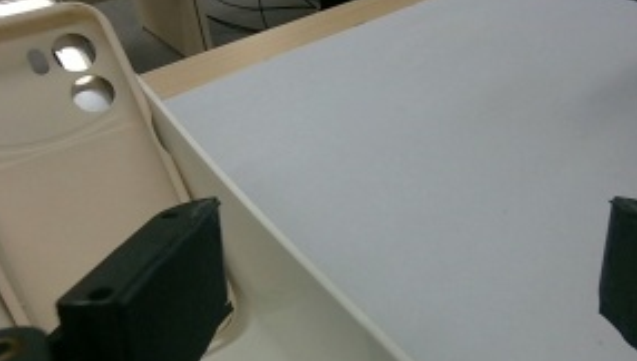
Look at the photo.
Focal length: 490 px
Which lies at the greater depth: pixel (x=462, y=5) or pixel (x=439, y=201)?
a. pixel (x=439, y=201) b. pixel (x=462, y=5)

b. pixel (x=462, y=5)

how far away is pixel (x=430, y=36) from the camera in this shot
a. 1.934 m b. 0.969 m c. 0.243 m d. 0.486 m

d. 0.486 m

camera to pixel (x=119, y=168) distance pls
a. 0.127 m b. 0.236 m

b. 0.236 m

Which of pixel (x=580, y=355) or pixel (x=139, y=357) is the shorter distance from the camera?
a. pixel (x=580, y=355) b. pixel (x=139, y=357)

b. pixel (x=139, y=357)

